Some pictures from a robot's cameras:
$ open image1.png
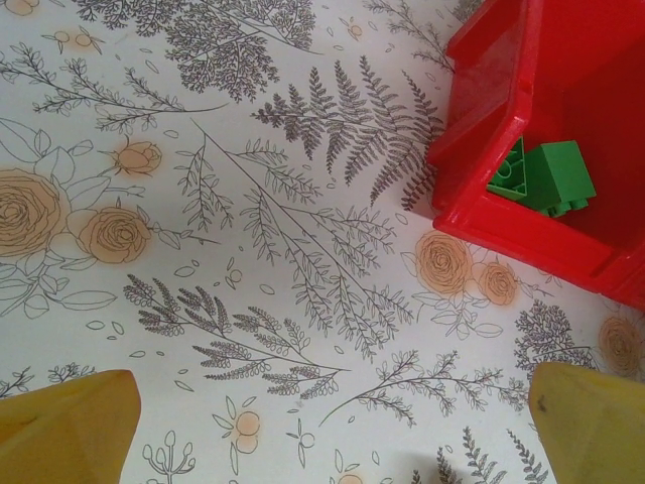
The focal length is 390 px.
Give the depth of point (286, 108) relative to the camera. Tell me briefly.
Depth: 22.4 centimeters.
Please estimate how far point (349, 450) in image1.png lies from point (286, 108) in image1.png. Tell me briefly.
Estimated: 18.4 centimeters.
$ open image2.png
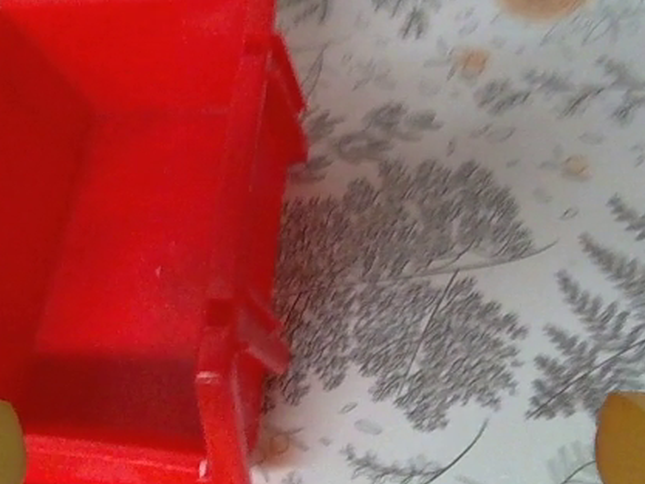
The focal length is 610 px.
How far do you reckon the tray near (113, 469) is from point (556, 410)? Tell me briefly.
~14.9 centimeters
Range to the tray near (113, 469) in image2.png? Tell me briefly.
About 19.0 centimeters from the camera.
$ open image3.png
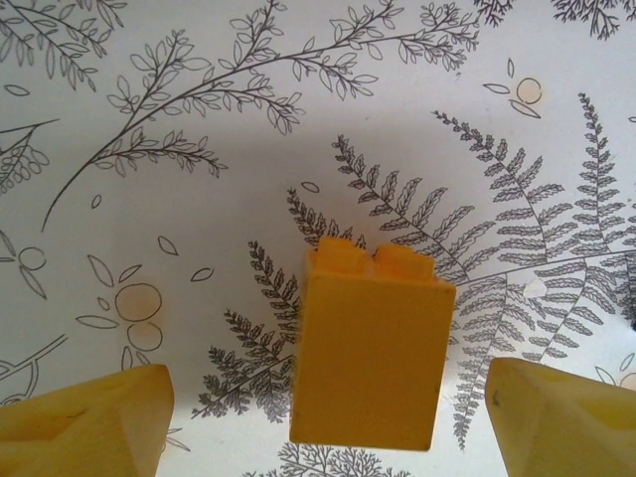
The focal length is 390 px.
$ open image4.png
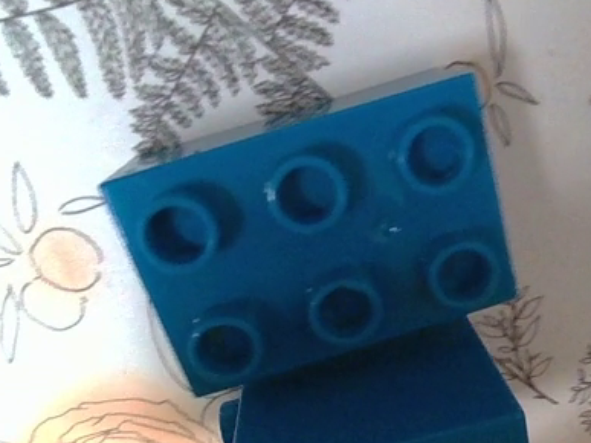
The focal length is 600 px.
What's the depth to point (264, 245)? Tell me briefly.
Maybe 7.5 centimeters.
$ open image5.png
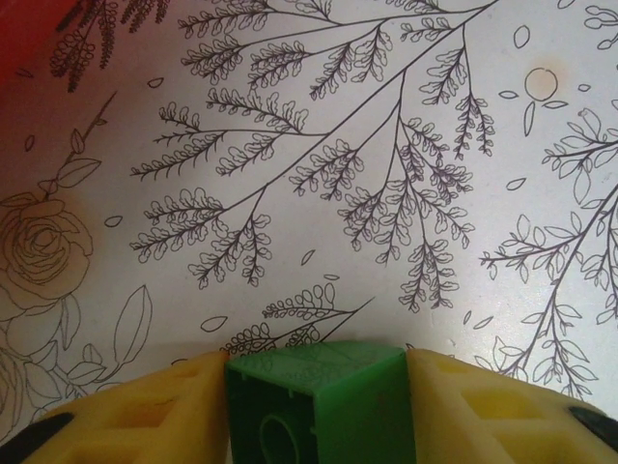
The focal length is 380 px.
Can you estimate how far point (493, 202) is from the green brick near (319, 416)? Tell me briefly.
My estimate is 6.9 centimeters.
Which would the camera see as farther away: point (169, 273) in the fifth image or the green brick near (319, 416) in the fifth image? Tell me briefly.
Point (169, 273) in the fifth image is farther.
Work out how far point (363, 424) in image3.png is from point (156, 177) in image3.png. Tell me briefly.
Roughly 8.3 centimeters.
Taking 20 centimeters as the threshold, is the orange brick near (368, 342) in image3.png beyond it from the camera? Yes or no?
no
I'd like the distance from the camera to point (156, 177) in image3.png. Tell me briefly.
Depth: 10.5 centimeters.
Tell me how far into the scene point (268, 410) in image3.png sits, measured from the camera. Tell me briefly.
The depth is 11.5 centimeters.
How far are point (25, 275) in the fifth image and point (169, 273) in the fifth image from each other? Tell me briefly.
Straight line: 3.7 centimeters.
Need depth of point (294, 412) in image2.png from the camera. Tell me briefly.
About 22.9 centimeters.
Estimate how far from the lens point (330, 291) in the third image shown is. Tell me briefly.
Looks like 8.6 centimeters.
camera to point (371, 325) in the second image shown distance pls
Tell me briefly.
Approximately 23.6 centimeters.
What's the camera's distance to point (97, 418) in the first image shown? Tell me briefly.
Around 8.0 centimeters.
